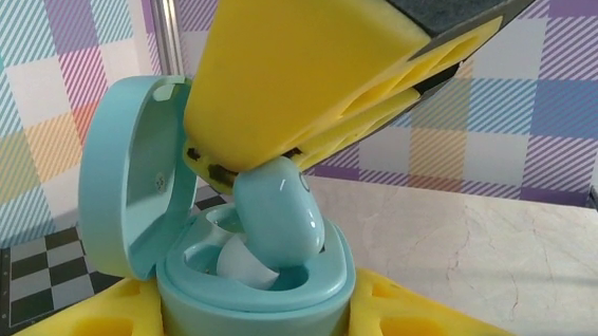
Which direction, right or left, would a robot push the light blue earbud to get it to the lid? Left.
With an aperture of 1.2 inches, is the gripper wide enough for the light blue earbud? Yes.
